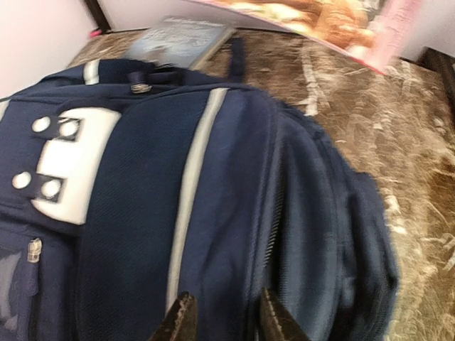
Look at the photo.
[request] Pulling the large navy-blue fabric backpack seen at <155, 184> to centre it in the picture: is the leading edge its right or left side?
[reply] right
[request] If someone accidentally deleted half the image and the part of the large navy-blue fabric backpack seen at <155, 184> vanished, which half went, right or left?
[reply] left
